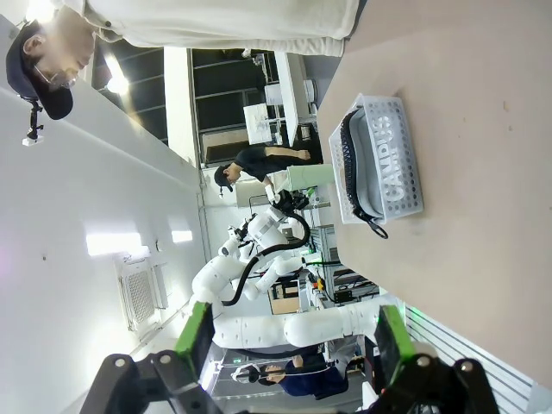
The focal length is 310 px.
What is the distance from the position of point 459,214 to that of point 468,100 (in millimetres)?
182

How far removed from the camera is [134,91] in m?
5.21

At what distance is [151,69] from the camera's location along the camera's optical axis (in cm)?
508.2

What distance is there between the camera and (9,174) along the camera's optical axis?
6.129 feet

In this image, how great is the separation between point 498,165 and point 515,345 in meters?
0.23

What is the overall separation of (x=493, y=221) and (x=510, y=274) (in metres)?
0.07

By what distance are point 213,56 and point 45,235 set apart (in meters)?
4.45

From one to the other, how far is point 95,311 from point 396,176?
3.16m

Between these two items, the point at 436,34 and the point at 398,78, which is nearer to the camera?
the point at 436,34

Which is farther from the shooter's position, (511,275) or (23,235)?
(23,235)

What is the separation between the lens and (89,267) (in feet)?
9.18

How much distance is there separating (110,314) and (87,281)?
482 millimetres

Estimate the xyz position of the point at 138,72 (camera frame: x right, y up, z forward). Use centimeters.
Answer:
(-247.1, 269.3, 507.5)

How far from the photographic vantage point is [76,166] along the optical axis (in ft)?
9.14

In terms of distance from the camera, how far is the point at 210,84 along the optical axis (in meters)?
5.50

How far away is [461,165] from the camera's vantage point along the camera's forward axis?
1.229ft

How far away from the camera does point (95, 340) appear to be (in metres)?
2.62

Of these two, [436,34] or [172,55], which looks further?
[172,55]

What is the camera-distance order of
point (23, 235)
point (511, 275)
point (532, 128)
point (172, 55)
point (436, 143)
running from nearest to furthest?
1. point (532, 128)
2. point (511, 275)
3. point (436, 143)
4. point (23, 235)
5. point (172, 55)

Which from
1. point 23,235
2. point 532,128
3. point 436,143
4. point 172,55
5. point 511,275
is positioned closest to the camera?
point 532,128

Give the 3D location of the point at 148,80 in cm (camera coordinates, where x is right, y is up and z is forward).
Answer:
(-227.0, 252.3, 516.2)

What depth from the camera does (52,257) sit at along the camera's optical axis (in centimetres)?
229.4

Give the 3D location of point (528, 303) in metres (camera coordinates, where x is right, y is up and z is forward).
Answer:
(0.304, -0.102, 0.272)
